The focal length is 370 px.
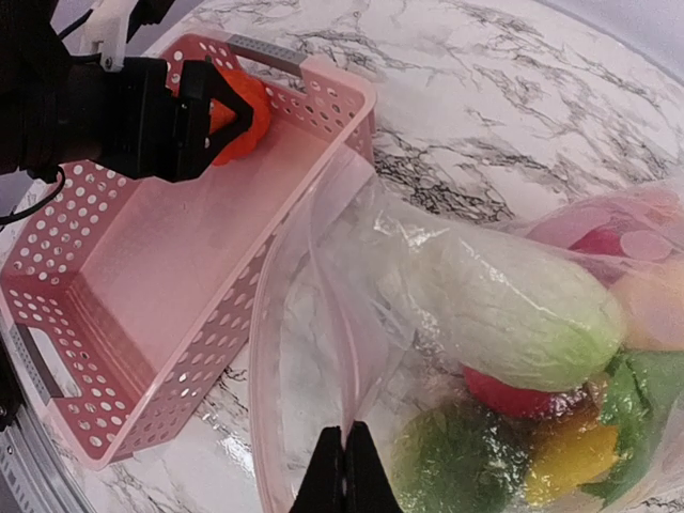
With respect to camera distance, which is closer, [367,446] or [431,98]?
[367,446]

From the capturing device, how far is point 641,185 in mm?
229

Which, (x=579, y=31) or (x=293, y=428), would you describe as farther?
(x=579, y=31)

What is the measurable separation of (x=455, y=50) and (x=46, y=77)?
33.3 cm

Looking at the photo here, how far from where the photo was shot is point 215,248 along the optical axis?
0.928ft

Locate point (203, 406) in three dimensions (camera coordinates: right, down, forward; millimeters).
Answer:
(-97, 113, 246)

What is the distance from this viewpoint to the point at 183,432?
9.53 inches

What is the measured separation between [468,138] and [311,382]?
0.722 feet

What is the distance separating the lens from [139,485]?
23.3cm

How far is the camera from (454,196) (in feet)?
0.854

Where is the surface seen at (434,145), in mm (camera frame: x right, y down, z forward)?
(80, -85, 277)

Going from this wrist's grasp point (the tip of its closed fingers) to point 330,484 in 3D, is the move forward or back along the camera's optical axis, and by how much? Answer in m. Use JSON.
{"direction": "back", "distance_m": 0.030}

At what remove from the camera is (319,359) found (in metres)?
0.240

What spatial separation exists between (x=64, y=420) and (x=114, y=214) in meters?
0.205

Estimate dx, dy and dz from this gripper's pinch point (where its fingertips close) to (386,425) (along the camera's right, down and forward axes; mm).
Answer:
(31, 57, 119)

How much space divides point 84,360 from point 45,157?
18.5 cm

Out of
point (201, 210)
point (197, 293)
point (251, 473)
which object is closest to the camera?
point (251, 473)

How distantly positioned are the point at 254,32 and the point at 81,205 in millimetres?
271

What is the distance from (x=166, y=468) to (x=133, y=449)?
0.201ft

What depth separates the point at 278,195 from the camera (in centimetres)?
28.6

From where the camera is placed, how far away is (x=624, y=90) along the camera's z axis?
0.259 meters

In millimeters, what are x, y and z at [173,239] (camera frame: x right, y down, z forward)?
(-137, -12, 294)

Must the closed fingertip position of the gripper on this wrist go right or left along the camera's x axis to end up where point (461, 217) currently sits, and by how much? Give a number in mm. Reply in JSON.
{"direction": "right", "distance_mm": 89}

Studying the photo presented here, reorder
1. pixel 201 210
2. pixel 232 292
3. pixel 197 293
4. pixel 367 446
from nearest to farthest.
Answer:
1. pixel 367 446
2. pixel 232 292
3. pixel 197 293
4. pixel 201 210

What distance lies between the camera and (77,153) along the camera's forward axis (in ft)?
0.519

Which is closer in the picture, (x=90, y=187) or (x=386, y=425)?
(x=386, y=425)

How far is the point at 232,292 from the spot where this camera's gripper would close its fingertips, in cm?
11.9
